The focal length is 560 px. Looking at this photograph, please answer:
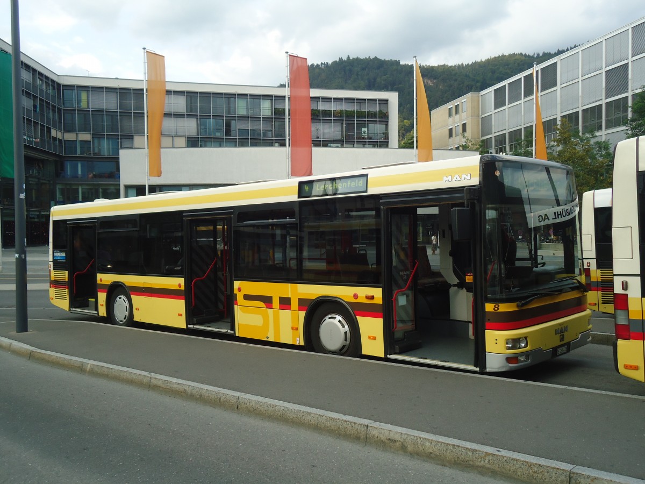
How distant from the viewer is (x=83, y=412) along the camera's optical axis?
6.44 metres

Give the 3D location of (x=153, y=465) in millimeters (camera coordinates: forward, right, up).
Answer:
(4812, -1459, -1934)

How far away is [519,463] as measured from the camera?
4.38 meters

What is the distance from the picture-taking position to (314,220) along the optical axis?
8.79 metres

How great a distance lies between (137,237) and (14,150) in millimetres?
2932

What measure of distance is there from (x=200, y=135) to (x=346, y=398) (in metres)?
58.2

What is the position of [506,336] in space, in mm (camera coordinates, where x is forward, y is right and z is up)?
(6691, 2210, -1142)

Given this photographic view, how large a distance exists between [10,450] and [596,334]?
932 cm

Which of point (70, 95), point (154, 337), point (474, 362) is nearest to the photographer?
point (474, 362)

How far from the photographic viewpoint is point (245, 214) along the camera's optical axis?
32.4 feet

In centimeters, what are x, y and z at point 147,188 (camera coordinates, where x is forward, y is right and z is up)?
(2572, -810, 248)

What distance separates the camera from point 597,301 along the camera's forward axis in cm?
1258

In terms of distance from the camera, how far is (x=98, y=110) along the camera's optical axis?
60.8 meters

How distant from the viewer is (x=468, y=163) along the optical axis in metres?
6.99

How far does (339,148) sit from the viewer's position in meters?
44.7

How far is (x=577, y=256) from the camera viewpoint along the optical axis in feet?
26.0

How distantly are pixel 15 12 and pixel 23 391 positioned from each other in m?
7.79

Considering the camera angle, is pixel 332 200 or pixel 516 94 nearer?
pixel 332 200

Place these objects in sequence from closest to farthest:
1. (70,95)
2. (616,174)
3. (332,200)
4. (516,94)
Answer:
(616,174), (332,200), (70,95), (516,94)

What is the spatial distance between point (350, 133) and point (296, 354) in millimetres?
57038

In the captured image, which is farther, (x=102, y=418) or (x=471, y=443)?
(x=102, y=418)

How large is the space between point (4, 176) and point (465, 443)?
16.8 m

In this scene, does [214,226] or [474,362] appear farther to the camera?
[214,226]
